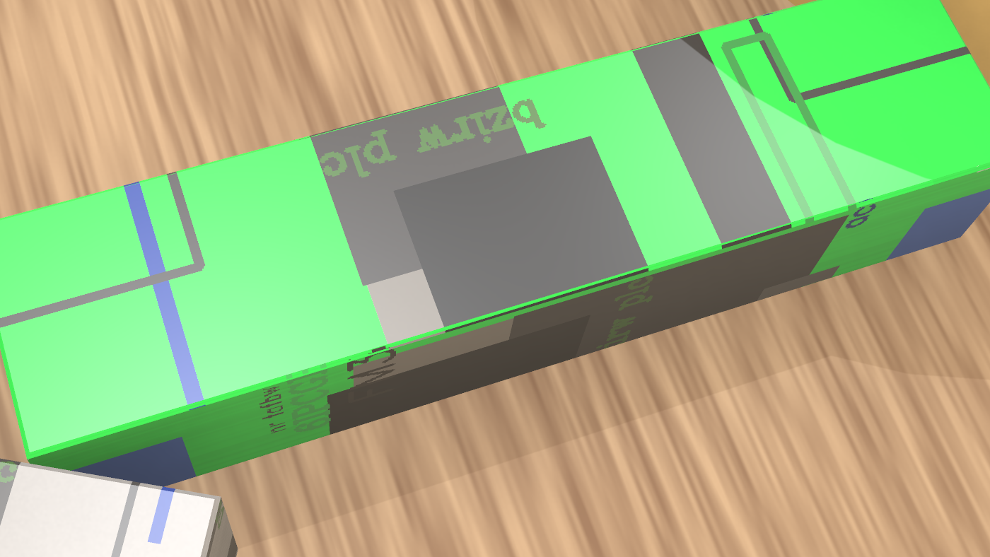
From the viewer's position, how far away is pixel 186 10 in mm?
328

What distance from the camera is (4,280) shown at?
25.7cm

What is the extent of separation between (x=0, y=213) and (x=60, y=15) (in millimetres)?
50

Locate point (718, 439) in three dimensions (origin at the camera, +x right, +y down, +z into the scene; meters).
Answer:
(0.046, 0.033, 0.295)

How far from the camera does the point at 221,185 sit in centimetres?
26.8

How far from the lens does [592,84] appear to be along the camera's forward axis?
11.16 inches

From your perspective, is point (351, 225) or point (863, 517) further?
point (863, 517)

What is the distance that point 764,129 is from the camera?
0.282 metres

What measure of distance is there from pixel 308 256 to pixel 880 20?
0.416 ft

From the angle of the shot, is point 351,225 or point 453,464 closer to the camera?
point 351,225

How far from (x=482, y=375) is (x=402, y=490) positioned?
28 mm

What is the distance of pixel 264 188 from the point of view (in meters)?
0.268

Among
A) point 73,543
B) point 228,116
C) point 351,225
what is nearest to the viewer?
point 73,543

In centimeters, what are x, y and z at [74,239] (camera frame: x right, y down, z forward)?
(-7.6, -0.7, 26.1)

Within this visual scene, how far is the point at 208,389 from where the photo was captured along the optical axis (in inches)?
9.89

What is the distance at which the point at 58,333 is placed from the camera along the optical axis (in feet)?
0.831

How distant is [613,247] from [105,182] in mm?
113

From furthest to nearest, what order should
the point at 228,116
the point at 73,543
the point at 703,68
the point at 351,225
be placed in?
the point at 228,116 → the point at 703,68 → the point at 351,225 → the point at 73,543

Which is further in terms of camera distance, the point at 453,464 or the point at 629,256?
the point at 453,464

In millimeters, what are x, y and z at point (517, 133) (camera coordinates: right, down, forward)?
(4, -28, 278)

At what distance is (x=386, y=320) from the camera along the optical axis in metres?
0.259

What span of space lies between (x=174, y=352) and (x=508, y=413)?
7.3 centimetres

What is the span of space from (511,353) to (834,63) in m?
0.087
